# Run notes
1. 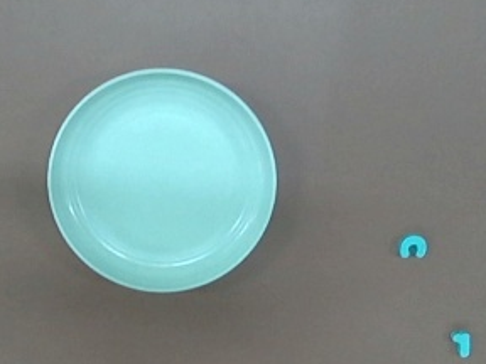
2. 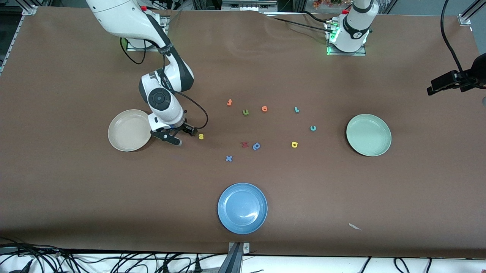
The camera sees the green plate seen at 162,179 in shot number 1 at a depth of 23.0 inches.
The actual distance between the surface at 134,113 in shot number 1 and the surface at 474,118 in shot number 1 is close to 12.0 inches.
